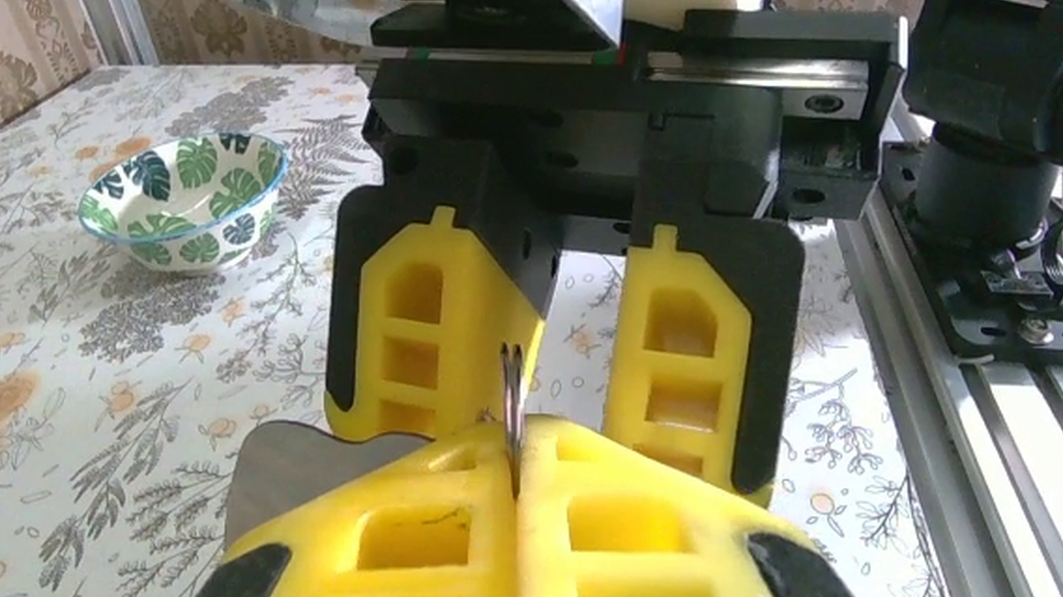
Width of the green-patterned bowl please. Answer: approximately 0.118 metres
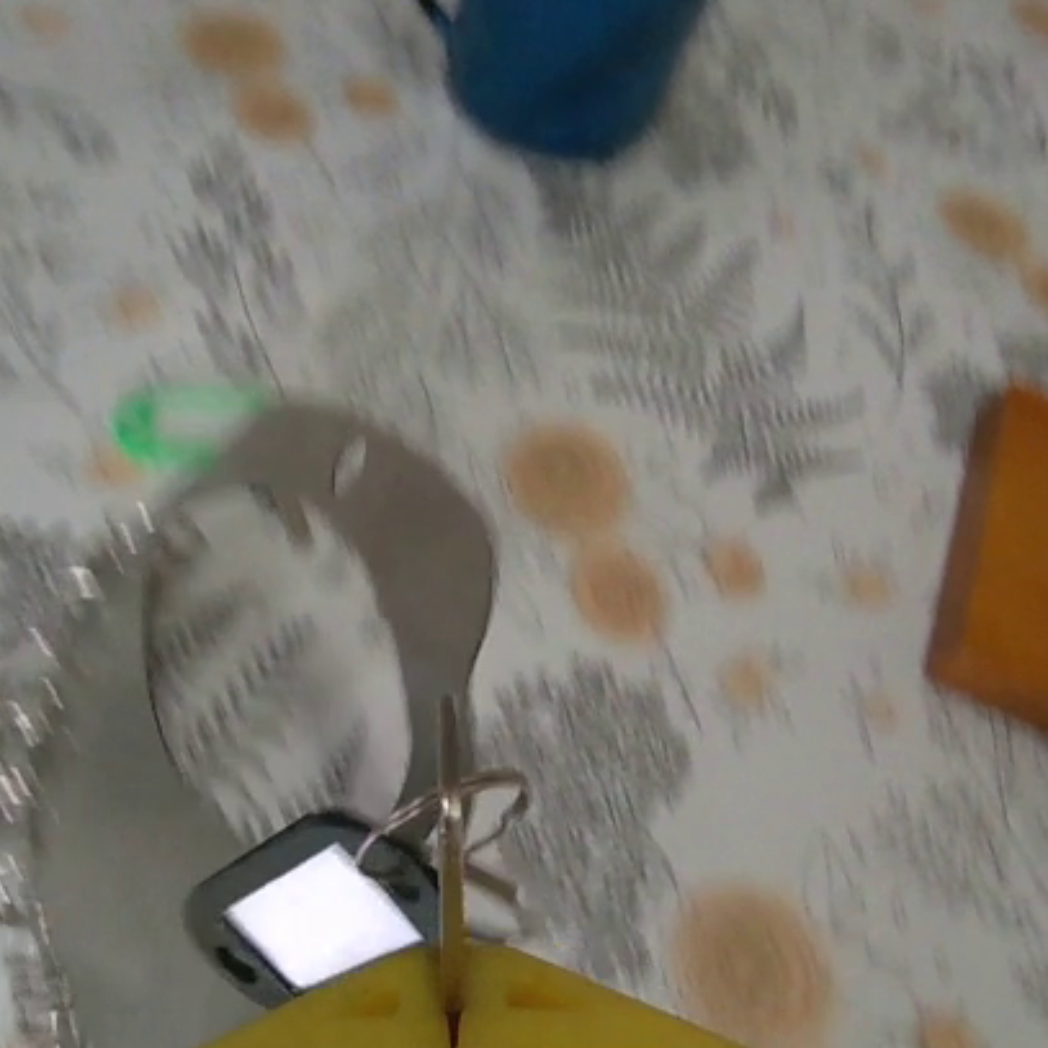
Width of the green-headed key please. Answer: approximately 0.034 metres
